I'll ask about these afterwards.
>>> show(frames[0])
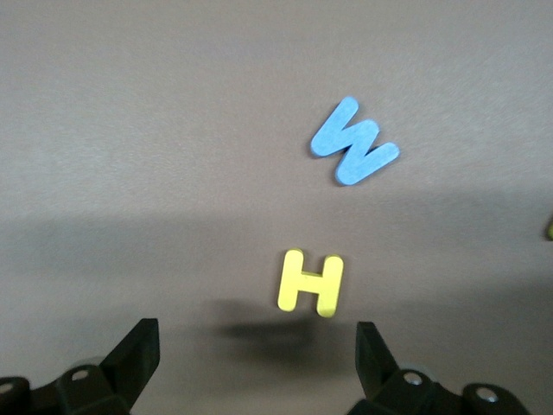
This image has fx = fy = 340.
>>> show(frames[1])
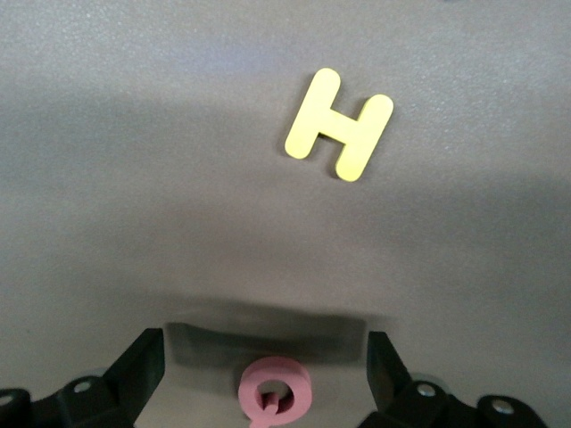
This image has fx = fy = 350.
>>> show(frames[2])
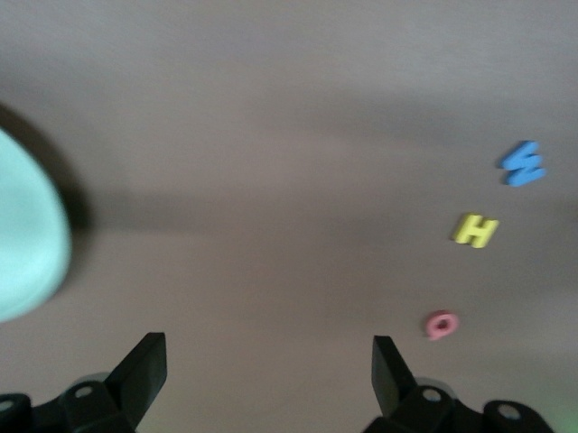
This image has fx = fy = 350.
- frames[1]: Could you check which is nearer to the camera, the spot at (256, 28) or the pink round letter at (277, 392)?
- The spot at (256, 28) is the nearer one.
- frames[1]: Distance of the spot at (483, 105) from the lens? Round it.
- 5 inches or so.
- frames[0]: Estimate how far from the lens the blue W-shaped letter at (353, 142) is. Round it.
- 6 inches.
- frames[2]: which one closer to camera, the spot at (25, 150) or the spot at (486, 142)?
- The spot at (25, 150), by the look of it.
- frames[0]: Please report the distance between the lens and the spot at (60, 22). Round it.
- It's roughly 7 inches from the lens.
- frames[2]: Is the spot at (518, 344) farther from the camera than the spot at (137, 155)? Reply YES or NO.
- YES
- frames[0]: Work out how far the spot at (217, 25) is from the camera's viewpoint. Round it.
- Estimated at 7 inches.
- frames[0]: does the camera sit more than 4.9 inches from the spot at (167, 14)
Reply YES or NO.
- YES
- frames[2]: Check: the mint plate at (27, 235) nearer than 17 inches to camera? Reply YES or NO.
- YES
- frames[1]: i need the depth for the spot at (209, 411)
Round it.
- 6 inches, roughly.
